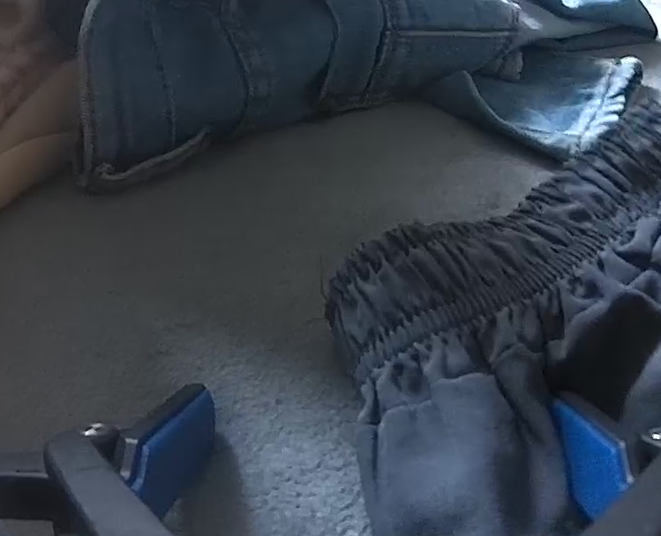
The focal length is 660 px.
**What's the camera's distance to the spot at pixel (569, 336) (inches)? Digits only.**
5.2

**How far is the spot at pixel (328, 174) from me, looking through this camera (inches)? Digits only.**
9.4

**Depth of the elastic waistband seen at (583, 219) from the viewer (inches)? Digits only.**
6.4

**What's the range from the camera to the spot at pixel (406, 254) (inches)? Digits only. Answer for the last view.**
6.0

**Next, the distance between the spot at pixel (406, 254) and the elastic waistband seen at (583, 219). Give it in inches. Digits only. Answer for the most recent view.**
2.0

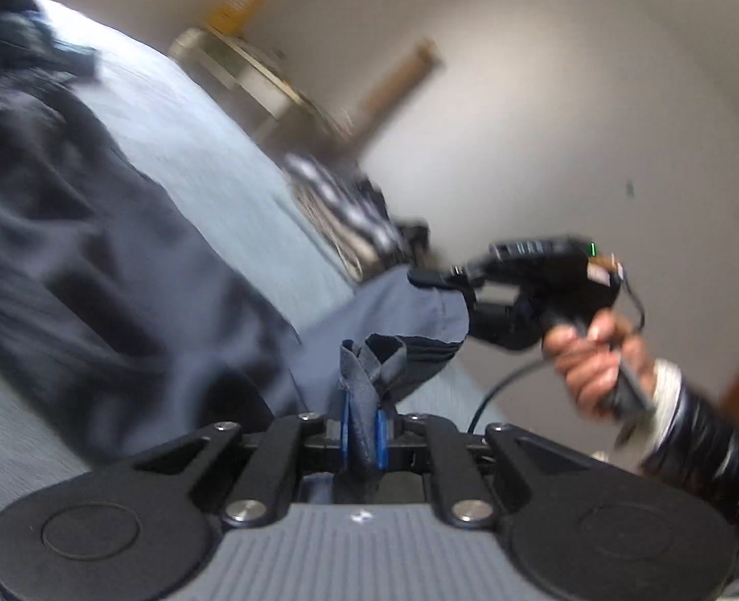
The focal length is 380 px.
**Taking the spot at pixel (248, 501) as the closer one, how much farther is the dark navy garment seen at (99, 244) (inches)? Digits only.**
4.8

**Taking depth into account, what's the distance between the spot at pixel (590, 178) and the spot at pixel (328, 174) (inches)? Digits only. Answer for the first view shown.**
3.8

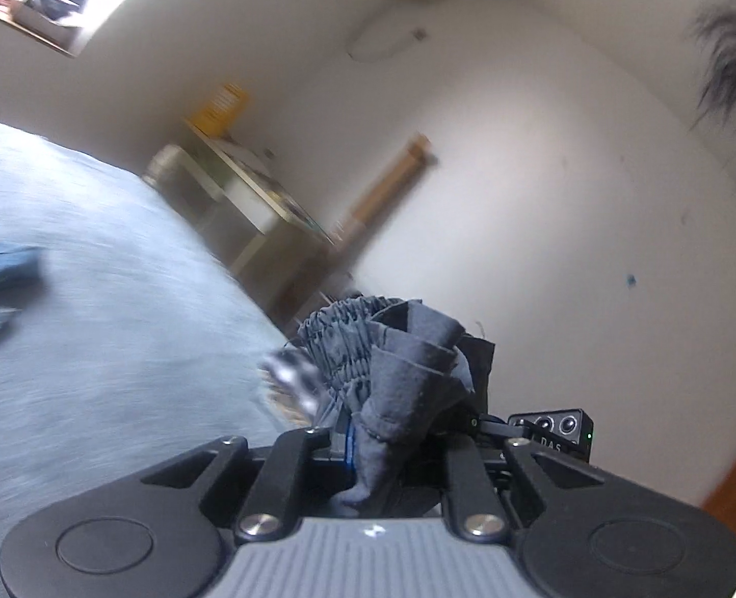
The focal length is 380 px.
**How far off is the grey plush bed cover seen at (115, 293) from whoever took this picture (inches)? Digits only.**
18.5

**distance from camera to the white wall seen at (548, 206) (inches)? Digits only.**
63.3

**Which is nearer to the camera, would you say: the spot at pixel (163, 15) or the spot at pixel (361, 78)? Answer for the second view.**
spot at pixel (163, 15)

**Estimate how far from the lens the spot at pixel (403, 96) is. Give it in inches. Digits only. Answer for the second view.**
68.9

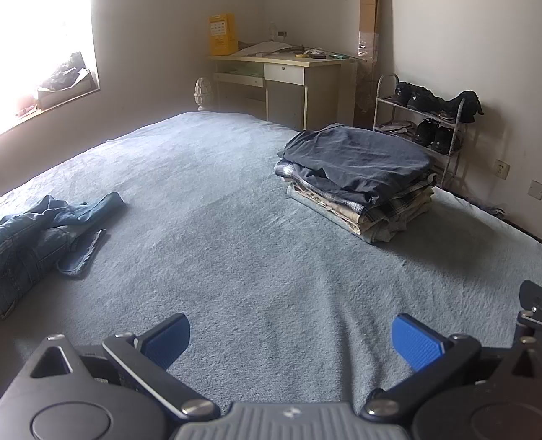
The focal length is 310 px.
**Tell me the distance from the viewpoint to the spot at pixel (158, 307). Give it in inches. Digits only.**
17.4

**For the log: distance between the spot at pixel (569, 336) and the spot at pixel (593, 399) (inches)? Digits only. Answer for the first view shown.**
0.6

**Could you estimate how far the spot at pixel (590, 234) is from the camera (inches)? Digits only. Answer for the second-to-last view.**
60.9

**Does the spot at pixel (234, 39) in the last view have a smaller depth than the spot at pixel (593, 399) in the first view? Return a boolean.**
false

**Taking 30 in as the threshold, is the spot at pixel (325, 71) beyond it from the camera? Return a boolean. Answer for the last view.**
true

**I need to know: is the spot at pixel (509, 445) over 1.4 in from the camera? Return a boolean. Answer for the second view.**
true

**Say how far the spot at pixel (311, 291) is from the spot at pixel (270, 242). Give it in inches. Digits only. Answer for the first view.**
1.0

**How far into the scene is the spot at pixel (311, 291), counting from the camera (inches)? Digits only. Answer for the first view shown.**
7.5

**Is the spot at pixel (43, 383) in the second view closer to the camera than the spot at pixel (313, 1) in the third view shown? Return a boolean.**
true

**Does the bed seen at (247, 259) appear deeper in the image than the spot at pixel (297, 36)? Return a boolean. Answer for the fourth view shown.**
false

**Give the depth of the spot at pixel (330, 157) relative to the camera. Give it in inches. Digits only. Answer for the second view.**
69.7

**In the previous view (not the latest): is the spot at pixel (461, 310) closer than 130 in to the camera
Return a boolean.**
true

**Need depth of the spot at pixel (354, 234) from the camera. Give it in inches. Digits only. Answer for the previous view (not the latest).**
69.8

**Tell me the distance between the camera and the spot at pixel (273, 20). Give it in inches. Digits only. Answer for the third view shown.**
60.1

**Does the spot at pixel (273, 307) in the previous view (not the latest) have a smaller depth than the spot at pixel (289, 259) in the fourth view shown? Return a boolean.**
false

